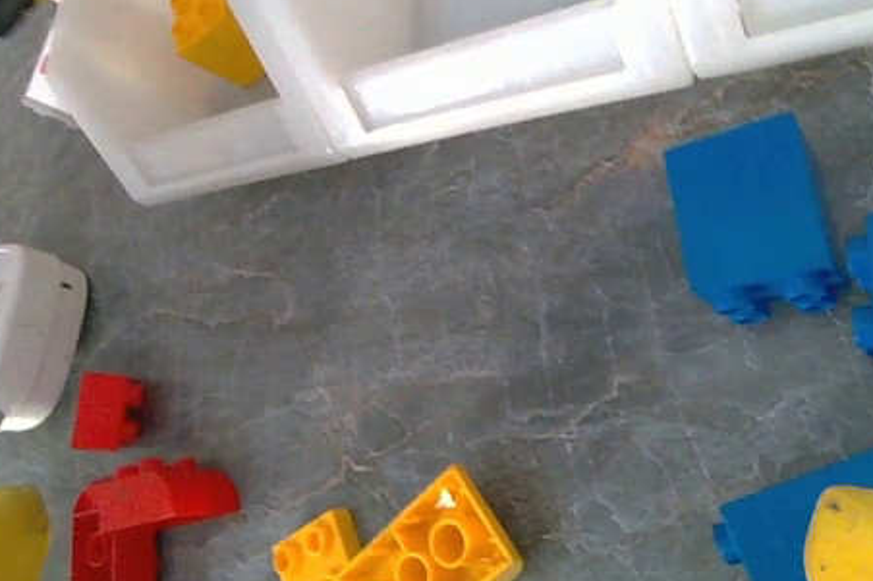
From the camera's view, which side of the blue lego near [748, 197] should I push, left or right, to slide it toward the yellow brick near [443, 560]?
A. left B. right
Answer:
B
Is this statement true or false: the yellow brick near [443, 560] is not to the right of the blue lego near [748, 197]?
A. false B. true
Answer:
B
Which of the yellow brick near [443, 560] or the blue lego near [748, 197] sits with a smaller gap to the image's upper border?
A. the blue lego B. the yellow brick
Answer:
A
